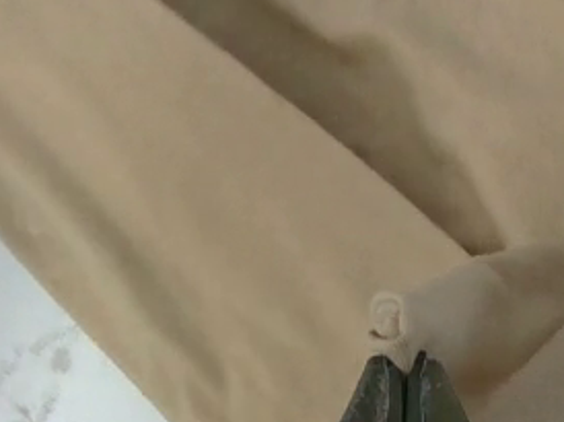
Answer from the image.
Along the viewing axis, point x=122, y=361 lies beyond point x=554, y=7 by 5.7 centimeters.
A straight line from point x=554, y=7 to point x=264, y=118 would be 12.9 centimeters long.
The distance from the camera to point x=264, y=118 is 34.6 centimeters.
